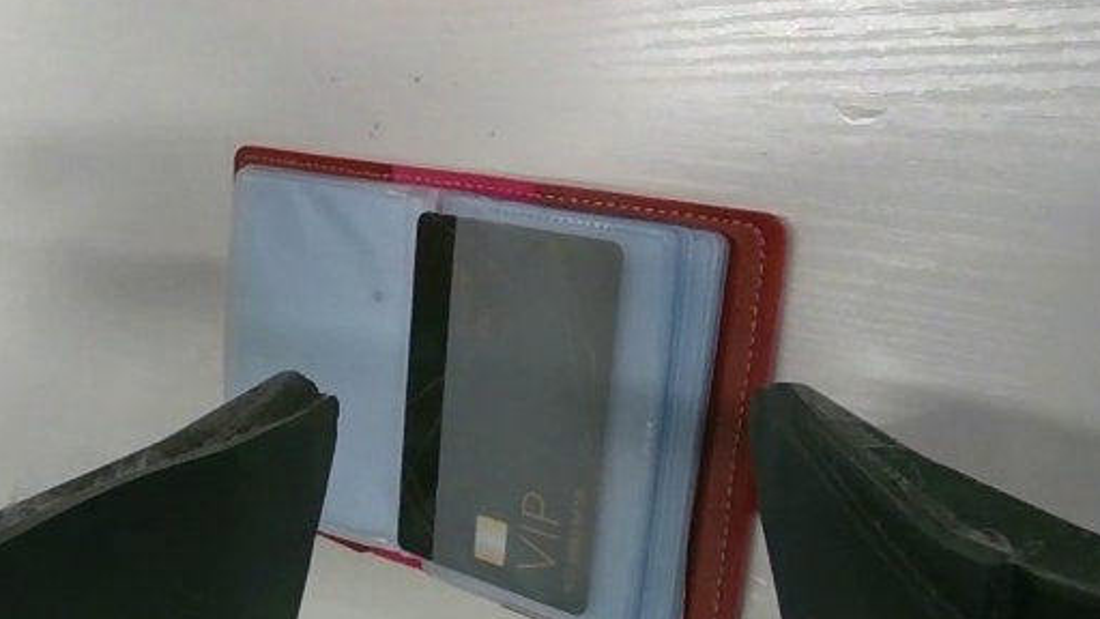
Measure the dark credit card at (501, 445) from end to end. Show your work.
True size ≈ 8.6 cm
Endpoints: (488, 581), (522, 228)
Size in pixels = √((522 - 488)² + (581 - 228)²) = 355 px
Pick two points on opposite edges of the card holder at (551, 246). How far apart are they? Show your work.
True size ≈ 10.0 cm
Endpoints: (463, 588), (515, 181)
Size in pixels = √((515 - 463)² + (588 - 181)²) = 410 px
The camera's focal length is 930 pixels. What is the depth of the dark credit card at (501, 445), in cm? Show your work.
Depth = focal length · true size / size in pixels = 930 · 8.6 / 355 = 22.5 cm
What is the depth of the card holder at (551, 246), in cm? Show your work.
Depth = focal length · true size / size in pixels = 930 · 10.0 / 410 = 22.7 cm
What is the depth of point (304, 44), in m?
0.250
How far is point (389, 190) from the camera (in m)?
0.233
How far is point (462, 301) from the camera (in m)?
0.222
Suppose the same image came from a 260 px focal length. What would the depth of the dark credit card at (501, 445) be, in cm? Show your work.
Depth = focal length · true size / size in pixels = 260 · 8.6 / 355 = 6.3 cm
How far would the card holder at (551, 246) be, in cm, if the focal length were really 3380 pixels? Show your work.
Depth = focal length · true size / size in pixels = 3380 · 10.0 / 410 = 82.4 cm
